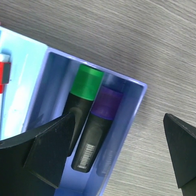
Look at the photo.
In this picture, how far from the camera is the translucent purple plastic bin @ [131, 118]? In meters, please. Round it. Digits only.
0.12

What's the along-axis gap between the gripper tips and the green-capped black highlighter @ [86, 84]? In meters, please. Round it. Digits only.
0.03

The translucent purple plastic bin @ [131, 118] right of the gripper?
yes

Do we move right or left to line up with the red-capped white marker @ [0, 73]?
left

Do you know how far the fingertips are from the purple-capped black highlighter @ [106, 104]? In meters, please. Round it. Digits only.
0.02

Does the green-capped black highlighter @ [86, 84] appear on the right-hand side relative to the gripper?
no

